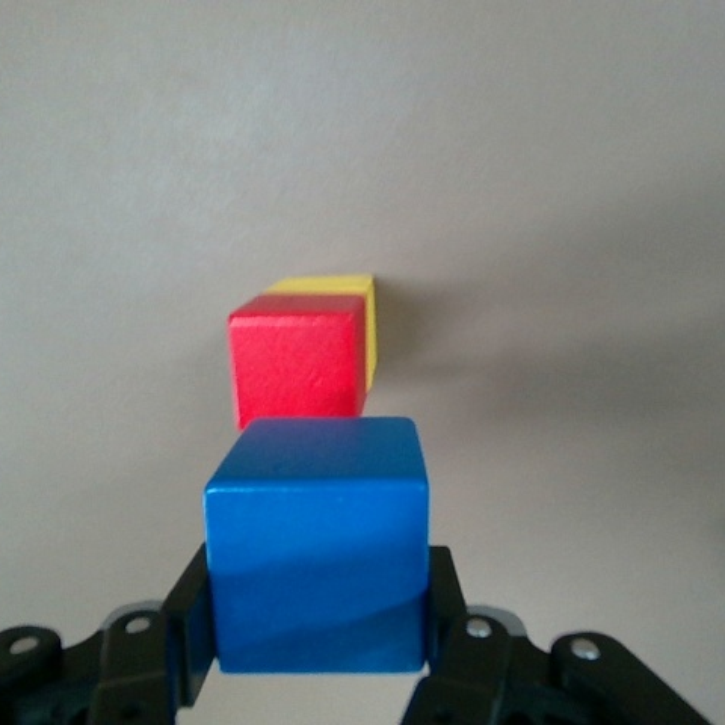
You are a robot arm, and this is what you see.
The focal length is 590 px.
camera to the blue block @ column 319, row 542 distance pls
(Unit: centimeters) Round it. About 13 centimeters.
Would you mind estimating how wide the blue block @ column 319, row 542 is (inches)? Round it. About 2 inches.
